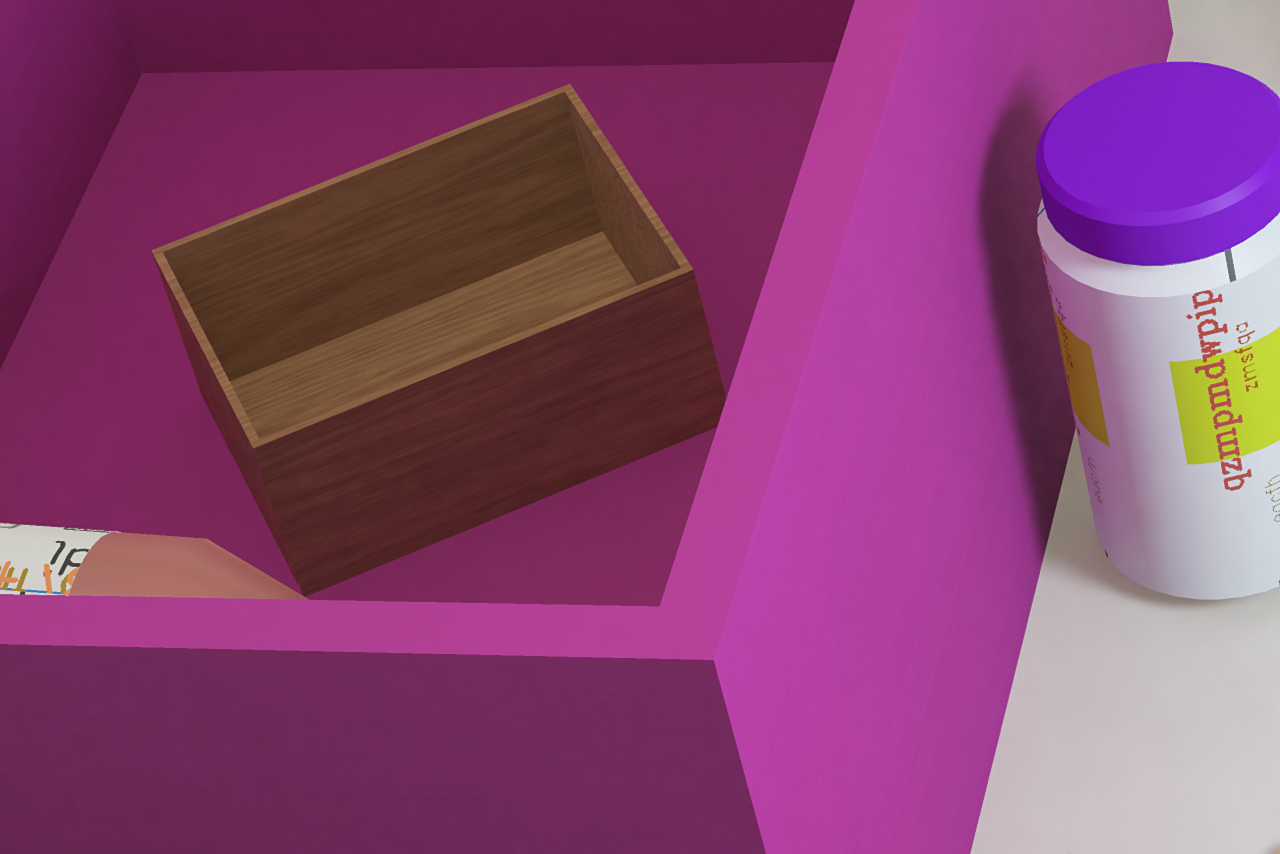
How far from the camera would you say the spot at pixel (324, 737) is in millimetres? Tell me briefly.
Answer:
945 mm or so.
Need to know how much deeper the spot at pixel (679, 116) is than the jar at (1172, 318). Report lengths in millimetres. Tell me briefly.
Answer:
235 mm.
If I'm looking through this camera, how far away is the spot at pixel (258, 758) in millimetres? Tell me briefly.
Answer:
The camera is 954 mm from the spot at pixel (258, 758).
